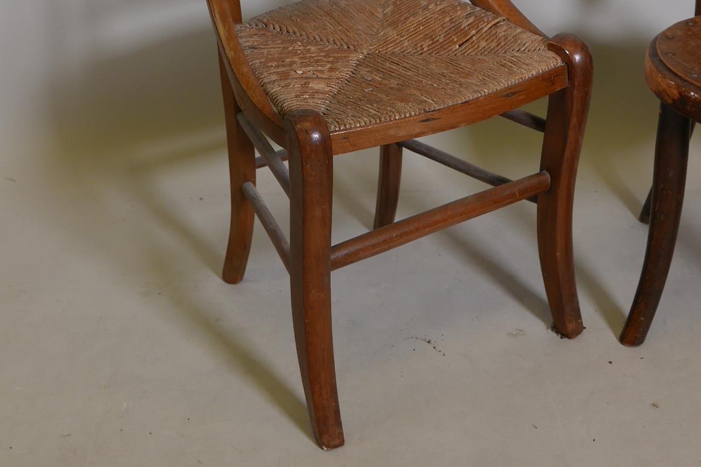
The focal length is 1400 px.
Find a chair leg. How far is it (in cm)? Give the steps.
Pixel: (313, 269)
Endpoints: (303, 112), (324, 449)
Size in the image = sqrt((324 - 303)^2 + (449 - 112)^2) = 338 px
Physical size: about 39.8 cm
Distance from the camera = focal length * physical size / size in the image = 1400 * 39.8 / 338 = 164.9 cm
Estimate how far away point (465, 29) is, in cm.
183.4
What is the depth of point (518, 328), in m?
1.934
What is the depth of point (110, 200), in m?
2.289
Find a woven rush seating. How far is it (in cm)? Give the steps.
Pixel: (387, 54)
Endpoints: (248, 57), (557, 54)
Size in the image = sqrt((557 - 248)^2 + (57 - 54)^2) = 309 px
Physical size: about 39.6 cm
Distance from the camera = focal length * physical size / size in the image = 1400 * 39.6 / 309 = 179.4 cm
